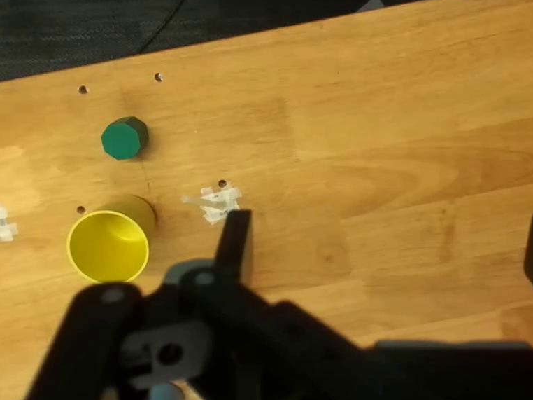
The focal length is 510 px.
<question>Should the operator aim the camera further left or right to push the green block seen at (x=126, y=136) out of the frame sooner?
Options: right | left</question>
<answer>right</answer>
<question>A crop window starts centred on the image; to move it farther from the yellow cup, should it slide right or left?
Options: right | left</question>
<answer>right</answer>
